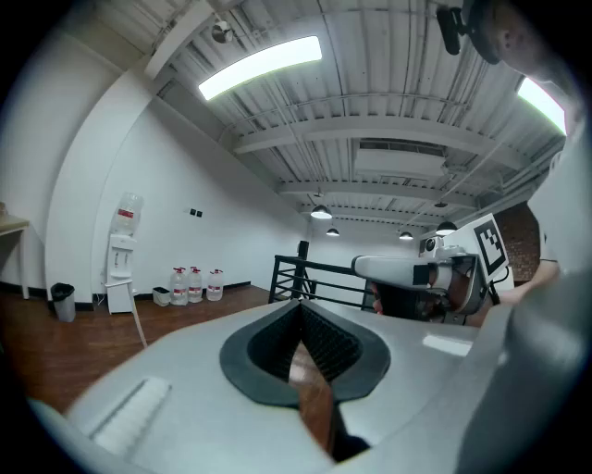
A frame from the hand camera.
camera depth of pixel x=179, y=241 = 1.7 metres.
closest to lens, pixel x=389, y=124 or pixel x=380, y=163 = Pixel x=389, y=124.
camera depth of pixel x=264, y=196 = 3.5 metres.
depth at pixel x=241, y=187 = 2.7 metres.
